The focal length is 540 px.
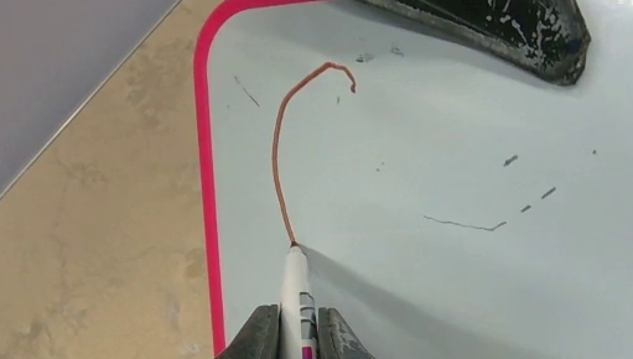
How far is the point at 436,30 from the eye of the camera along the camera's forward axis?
15.2cm

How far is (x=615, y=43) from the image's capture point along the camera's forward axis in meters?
0.14

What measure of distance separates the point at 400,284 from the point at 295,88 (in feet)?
0.24

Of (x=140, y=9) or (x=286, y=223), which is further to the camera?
(x=140, y=9)

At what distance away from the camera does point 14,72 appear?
23.44 inches

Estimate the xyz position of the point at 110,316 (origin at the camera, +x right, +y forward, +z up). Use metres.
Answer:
(-0.165, 0.418, -0.109)

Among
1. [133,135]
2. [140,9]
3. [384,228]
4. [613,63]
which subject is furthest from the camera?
[140,9]

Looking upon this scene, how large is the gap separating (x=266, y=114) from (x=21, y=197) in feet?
1.54

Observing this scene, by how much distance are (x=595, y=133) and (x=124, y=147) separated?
1.522ft

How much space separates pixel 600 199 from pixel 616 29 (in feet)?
0.14

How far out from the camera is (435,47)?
168mm

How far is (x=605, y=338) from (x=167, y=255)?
347 mm

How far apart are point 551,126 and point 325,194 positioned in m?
0.07

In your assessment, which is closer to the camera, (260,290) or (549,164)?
(549,164)

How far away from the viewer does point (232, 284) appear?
0.611ft

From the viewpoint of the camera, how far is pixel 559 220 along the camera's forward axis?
0.15 meters

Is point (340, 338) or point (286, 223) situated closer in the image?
point (340, 338)

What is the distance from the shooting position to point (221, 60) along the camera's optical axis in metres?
0.19

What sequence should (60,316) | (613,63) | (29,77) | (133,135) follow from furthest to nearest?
(29,77) > (133,135) > (60,316) > (613,63)

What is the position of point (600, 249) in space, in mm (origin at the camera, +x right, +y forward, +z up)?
(77, 146, -19)

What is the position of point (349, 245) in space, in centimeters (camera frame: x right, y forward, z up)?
(1.0, 17.0, -2.1)

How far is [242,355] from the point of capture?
0.323 feet

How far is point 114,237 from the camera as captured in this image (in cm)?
46.5
